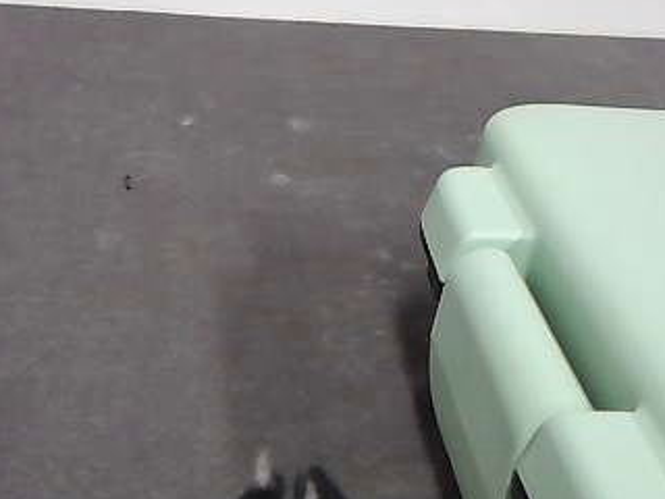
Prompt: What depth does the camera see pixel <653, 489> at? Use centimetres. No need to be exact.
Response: 19 centimetres from the camera.

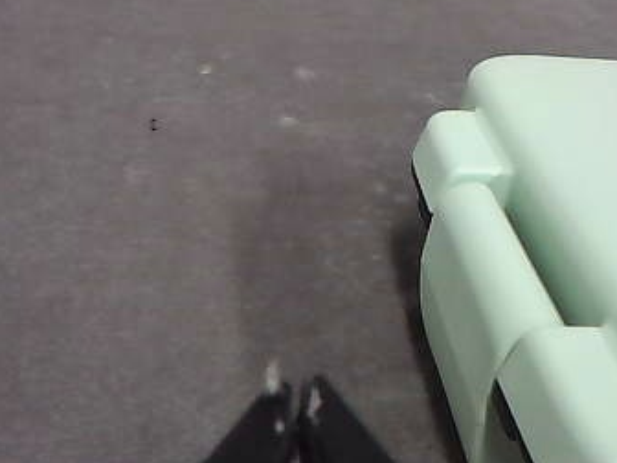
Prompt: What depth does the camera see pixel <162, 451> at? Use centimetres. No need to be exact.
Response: 27 centimetres from the camera.

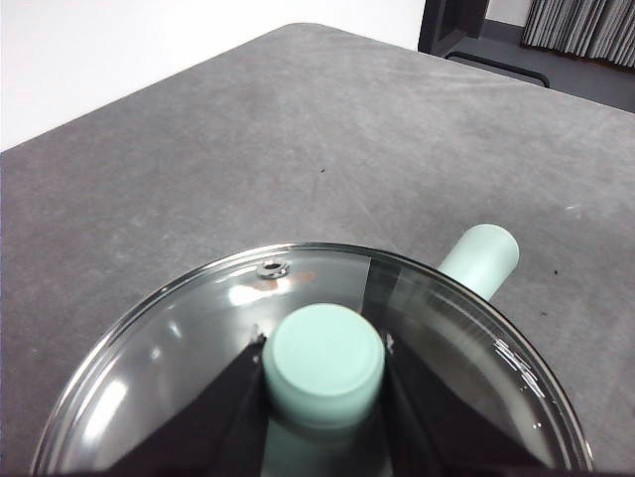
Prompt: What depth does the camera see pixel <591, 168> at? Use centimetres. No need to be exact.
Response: 52 centimetres from the camera.

